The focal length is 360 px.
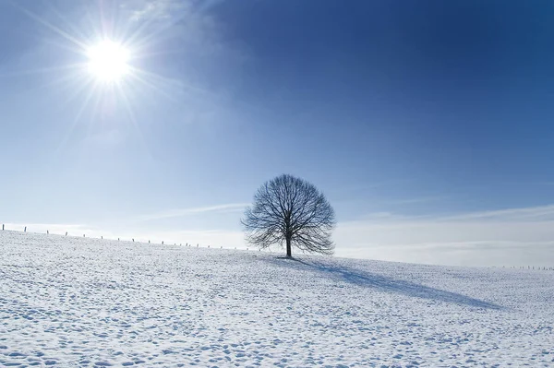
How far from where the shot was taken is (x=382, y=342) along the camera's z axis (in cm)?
1534

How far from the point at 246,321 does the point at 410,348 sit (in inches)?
287

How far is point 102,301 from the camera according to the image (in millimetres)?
17766

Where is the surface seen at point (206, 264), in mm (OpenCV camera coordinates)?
(-7264, 8261, 37281)

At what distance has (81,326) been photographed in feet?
44.6

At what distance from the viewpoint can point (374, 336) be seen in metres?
16.4

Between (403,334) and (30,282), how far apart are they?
19.4 metres

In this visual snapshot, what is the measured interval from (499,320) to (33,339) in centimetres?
2473

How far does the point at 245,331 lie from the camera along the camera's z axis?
15.3 meters

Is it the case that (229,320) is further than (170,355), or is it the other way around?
(229,320)

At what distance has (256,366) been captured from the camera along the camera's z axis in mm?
11148

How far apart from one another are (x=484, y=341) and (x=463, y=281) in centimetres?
3065

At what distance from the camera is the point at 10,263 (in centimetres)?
2391

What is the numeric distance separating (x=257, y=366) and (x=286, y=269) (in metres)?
27.3

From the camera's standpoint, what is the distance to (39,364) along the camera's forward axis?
9.70m

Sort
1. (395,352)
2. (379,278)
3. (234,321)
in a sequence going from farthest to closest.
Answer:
(379,278) → (234,321) → (395,352)

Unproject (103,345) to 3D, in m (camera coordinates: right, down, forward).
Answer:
(-5.60, 5.23, 11.73)

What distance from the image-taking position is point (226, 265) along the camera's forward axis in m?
37.8

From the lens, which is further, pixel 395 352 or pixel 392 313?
pixel 392 313

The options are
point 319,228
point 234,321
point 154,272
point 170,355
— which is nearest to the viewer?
point 170,355

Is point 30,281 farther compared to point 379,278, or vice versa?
point 379,278

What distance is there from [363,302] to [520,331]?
29.8ft

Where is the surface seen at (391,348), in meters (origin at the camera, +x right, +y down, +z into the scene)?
(4.63, 6.62, 14.61)
